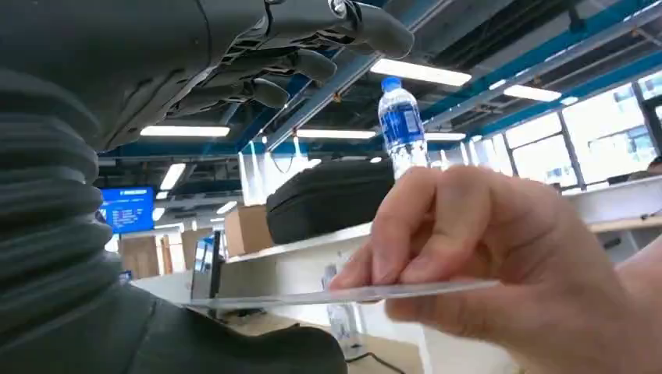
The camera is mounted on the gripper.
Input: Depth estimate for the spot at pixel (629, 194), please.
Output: 67.6 inches
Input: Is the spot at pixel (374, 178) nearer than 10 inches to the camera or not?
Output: No
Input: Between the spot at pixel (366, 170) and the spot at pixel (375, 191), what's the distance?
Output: 1.5 inches
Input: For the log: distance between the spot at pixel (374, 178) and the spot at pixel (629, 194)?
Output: 72.6 inches
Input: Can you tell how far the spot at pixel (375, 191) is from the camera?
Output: 22.1 inches
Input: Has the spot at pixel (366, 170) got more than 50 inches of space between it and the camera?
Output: No
